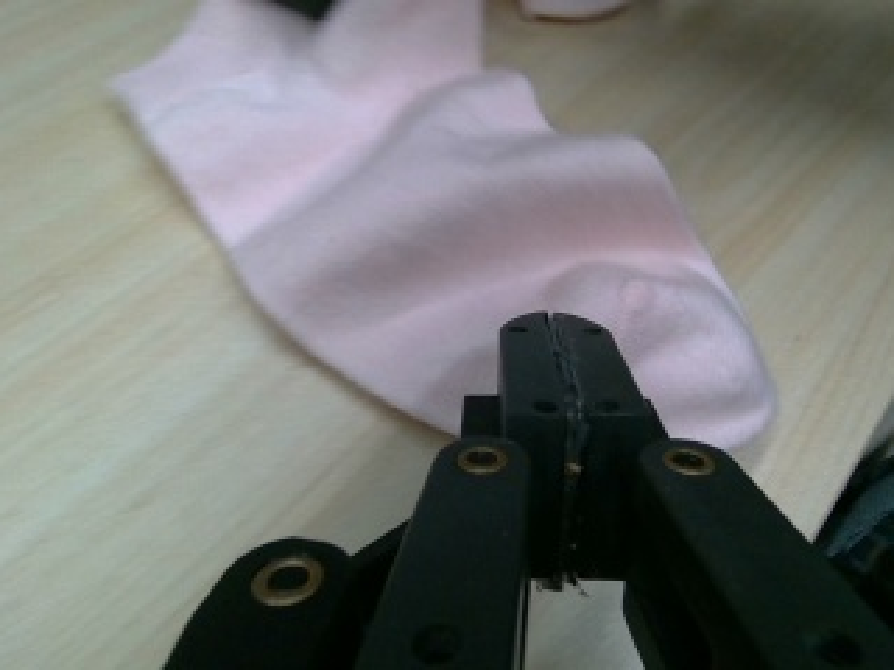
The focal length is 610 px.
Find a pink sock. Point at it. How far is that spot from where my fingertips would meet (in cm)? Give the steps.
Where the fingertips would meet: pixel (549, 375), depth ≈ 11.4 cm
Pink sock: pixel (417, 219), depth ≈ 13.0 cm
Ahead = object depth - fingertip depth = 13.0 - 11.4 = 1.6 cm
Right of the fingertips ≈ -2.7 cm
Down from the fingertips ≈ -3.2 cm
Total distance = √(ahead² + right² + down²) = √(1.6² + (-2.7)² + (-3.2)²) = 4.5 cm
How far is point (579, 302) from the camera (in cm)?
12.3
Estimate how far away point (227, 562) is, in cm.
10.6
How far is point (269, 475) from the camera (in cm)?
11.3
